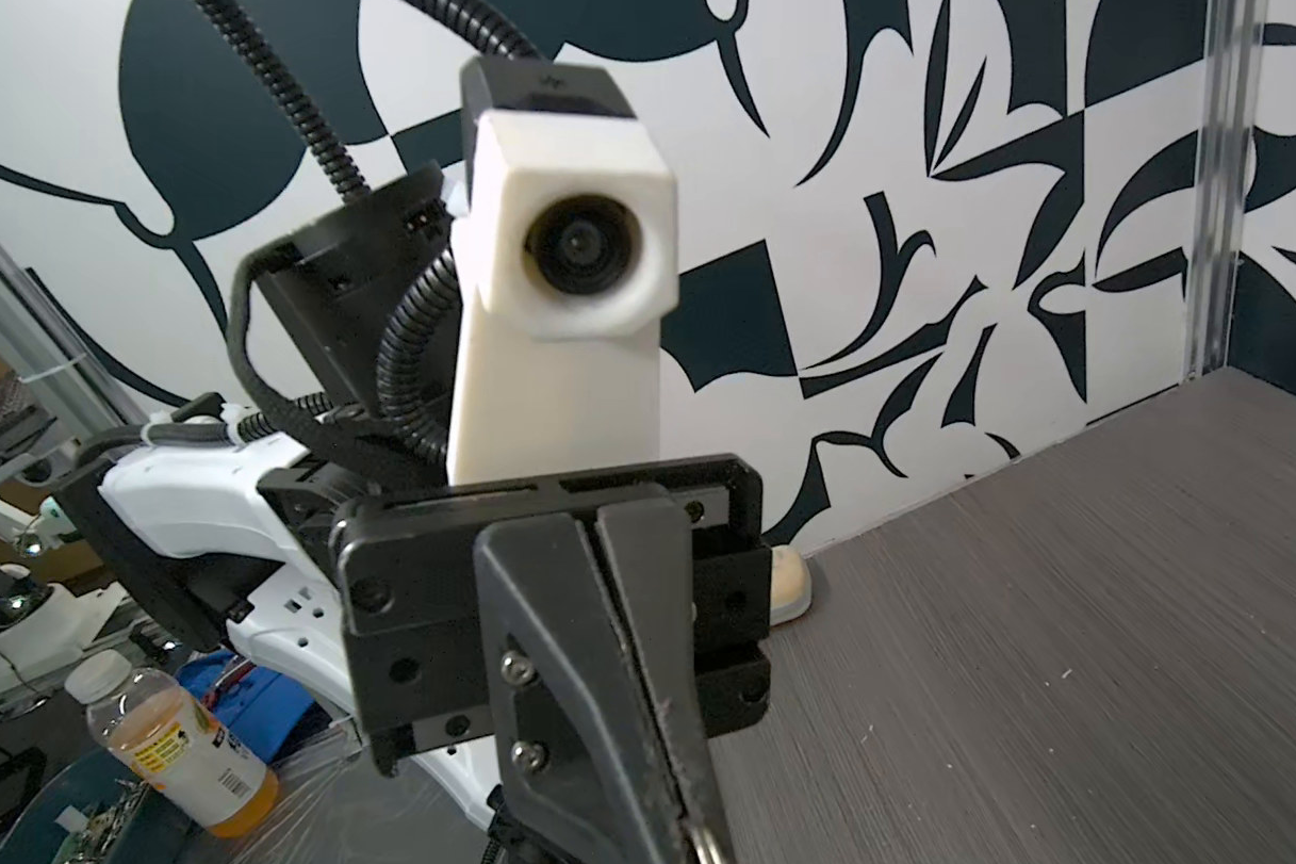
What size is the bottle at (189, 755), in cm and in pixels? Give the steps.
Real size: about 20.2 cm
Opposite edges: (80, 663), (264, 817)
Size in the image = sqrt((264 - 80)^2 + (817 - 663)^2) = 240 px
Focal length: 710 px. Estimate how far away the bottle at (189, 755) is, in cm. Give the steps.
Distance = focal length * real size / size in the image = 710 * 20.2 / 240 = 59.8 cm
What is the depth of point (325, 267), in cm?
20.1
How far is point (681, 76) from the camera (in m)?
0.579
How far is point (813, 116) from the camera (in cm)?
62.2
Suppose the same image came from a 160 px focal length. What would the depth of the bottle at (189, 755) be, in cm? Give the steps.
Distance = focal length * real size / size in the image = 160 * 20.2 / 240 = 13.5 cm
